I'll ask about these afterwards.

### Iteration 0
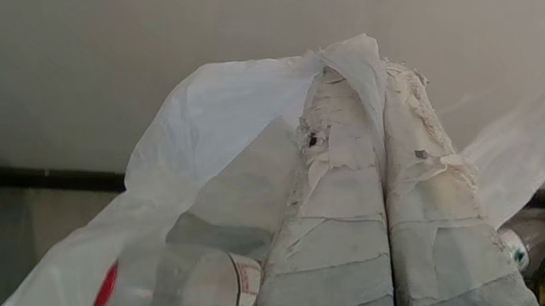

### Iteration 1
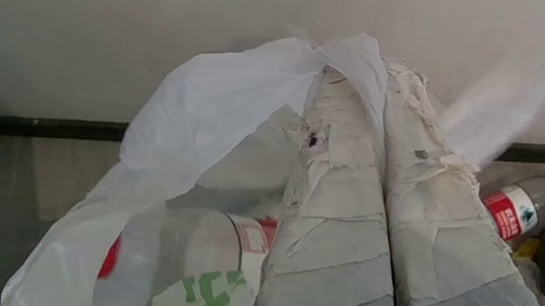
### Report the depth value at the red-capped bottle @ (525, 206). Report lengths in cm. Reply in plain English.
The photo places the red-capped bottle @ (525, 206) at a depth of 65.0 centimetres.

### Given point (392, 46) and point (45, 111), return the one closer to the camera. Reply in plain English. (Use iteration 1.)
Comparing how far point (392, 46) and point (45, 111) are from the camera, the nearer is point (392, 46).

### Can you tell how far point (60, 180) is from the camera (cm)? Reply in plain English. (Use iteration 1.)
The photo places point (60, 180) at a depth of 74.9 centimetres.

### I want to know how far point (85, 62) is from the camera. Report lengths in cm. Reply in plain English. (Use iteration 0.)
Measured from the camera, point (85, 62) is 53.8 centimetres away.

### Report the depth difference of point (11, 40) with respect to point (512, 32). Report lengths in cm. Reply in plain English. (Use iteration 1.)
Point (11, 40) sits deeper in the scene than point (512, 32), by 9.5 centimetres.

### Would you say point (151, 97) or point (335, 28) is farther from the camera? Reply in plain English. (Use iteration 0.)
Looking at point (151, 97) and point (335, 28), the one further back is point (151, 97).

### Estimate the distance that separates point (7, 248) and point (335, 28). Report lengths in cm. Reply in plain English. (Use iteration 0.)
The distance of point (7, 248) from point (335, 28) is about 57.2 centimetres.

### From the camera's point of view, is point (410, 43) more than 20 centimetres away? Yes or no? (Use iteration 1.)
yes

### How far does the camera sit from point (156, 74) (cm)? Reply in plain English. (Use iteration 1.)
Looking through the camera, point (156, 74) is about 57.9 centimetres away.

